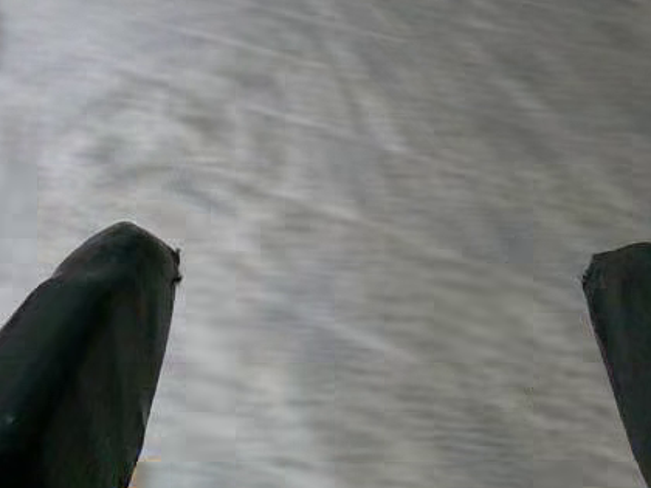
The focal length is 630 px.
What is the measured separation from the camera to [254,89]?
1.974 ft

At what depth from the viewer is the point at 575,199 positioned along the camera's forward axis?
19.28 inches

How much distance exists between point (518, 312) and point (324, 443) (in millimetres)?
155

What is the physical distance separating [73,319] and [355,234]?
393 millimetres

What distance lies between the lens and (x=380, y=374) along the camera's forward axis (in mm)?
374

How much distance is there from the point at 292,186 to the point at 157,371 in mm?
406

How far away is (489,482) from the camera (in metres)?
0.328

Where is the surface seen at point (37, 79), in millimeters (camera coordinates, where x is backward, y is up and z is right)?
(-614, 160, -279)

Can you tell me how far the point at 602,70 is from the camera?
63.9 centimetres

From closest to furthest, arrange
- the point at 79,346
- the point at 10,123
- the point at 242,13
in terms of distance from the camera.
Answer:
1. the point at 79,346
2. the point at 10,123
3. the point at 242,13

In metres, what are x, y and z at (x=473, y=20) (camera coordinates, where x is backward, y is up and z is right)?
(-0.715, 0.256, 0.170)

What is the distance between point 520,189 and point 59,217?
35.4cm

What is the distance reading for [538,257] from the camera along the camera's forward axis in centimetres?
44.3

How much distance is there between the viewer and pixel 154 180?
19.85 inches

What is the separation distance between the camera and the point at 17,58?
645 mm

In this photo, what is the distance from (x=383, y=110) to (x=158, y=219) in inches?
9.07

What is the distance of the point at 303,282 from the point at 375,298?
1.98 inches

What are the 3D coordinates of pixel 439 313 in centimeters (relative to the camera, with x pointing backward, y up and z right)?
(-40.6, -4.5, 7.4)

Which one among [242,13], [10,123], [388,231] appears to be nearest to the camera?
[388,231]

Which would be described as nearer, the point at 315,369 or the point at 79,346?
the point at 79,346

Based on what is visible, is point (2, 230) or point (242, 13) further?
point (242, 13)

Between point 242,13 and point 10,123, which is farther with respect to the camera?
point 242,13

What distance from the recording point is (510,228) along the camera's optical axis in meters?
0.464
